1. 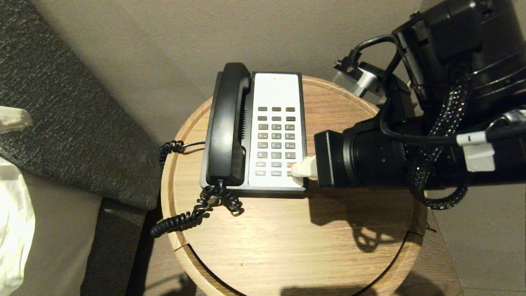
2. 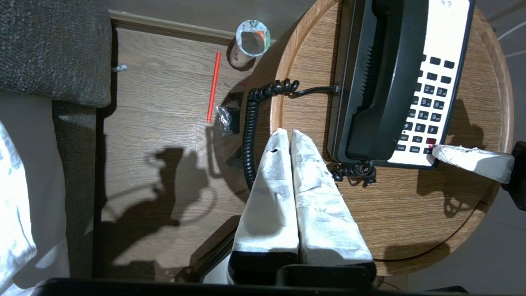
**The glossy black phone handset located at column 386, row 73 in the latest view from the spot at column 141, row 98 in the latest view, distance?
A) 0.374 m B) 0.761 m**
B

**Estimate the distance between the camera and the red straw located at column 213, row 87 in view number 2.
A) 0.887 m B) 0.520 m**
A

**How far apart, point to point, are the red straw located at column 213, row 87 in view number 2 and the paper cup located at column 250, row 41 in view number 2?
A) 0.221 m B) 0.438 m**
A

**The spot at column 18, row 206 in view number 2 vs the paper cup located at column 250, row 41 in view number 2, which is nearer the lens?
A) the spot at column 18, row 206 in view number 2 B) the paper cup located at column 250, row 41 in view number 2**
A

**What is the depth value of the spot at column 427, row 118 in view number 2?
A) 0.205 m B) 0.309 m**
B

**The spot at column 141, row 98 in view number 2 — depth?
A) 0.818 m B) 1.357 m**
A

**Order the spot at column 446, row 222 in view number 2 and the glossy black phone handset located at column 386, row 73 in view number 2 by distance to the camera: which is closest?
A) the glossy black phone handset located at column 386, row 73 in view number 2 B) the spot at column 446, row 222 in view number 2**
A

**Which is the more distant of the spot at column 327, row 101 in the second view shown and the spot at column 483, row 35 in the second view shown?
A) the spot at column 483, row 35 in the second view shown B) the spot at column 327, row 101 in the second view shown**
A

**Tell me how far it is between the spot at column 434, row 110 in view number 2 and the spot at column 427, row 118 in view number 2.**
0.015 m

